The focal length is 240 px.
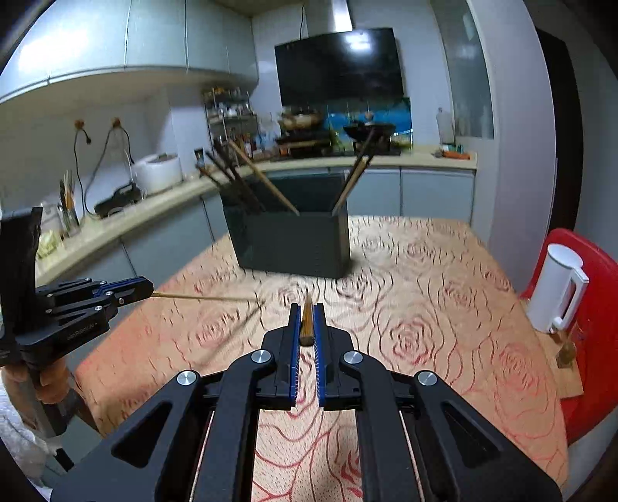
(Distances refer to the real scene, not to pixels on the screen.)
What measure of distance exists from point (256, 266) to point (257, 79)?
1.77 m

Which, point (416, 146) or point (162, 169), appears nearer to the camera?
point (162, 169)

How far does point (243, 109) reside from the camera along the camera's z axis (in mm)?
1495

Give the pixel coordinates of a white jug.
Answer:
[556, 286]

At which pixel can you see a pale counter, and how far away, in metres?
(162,209), 0.760 metres

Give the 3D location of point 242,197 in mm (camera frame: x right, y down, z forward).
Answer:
(-107, -93, 376)

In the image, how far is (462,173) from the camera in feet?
3.00

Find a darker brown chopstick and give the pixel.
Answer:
(307,321)

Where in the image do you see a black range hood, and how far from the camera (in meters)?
(340, 66), 1.194 meters

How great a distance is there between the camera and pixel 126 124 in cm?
100.0

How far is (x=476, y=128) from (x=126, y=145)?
195.1 cm

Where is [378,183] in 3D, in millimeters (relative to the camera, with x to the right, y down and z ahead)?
(353, -346, 1103)

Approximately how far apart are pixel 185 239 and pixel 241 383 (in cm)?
97.0

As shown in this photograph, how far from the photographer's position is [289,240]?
382mm

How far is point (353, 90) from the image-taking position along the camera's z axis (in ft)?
4.15

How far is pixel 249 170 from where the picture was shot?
1.24m

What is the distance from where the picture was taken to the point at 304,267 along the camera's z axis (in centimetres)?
39.8

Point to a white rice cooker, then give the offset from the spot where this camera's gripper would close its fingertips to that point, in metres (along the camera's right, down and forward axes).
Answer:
(158, 174), offset (-0.766, -0.444, 0.877)

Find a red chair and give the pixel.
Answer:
(595, 278)

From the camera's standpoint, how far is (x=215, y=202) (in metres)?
1.04

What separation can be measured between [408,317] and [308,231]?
0.626 feet

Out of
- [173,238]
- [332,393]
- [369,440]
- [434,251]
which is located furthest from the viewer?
[173,238]

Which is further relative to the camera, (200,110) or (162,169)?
(200,110)
